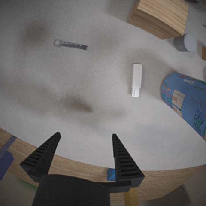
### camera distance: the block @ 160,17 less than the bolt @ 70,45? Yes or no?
Yes

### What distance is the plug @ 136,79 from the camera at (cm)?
Its depth is about 15.5 cm.

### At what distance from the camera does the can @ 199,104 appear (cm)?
Roughly 8.1 cm from the viewpoint.

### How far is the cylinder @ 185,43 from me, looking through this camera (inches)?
It's roughly 4.3 in from the lens.

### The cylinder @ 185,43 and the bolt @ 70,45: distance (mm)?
~178 mm

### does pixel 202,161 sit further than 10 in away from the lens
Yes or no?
Yes

